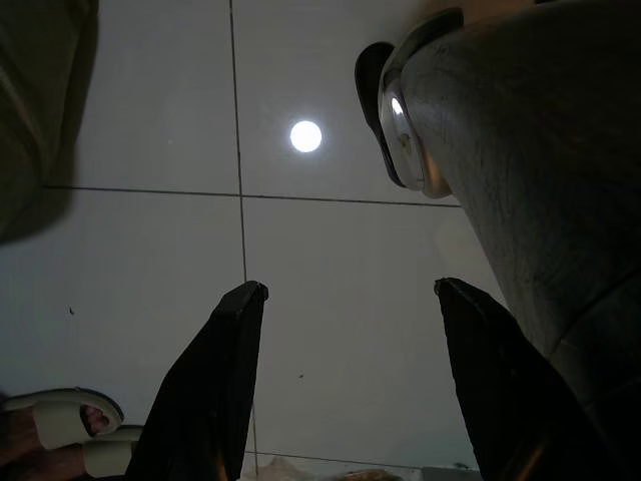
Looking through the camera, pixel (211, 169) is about 652 mm away.
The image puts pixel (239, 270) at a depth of 710 mm.
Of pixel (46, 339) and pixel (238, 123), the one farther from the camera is pixel (46, 339).
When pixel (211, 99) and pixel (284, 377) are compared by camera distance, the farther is pixel (284, 377).
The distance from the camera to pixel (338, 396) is 810 mm.
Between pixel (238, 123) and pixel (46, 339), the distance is 607 mm.
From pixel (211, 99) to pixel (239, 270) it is 281 mm.
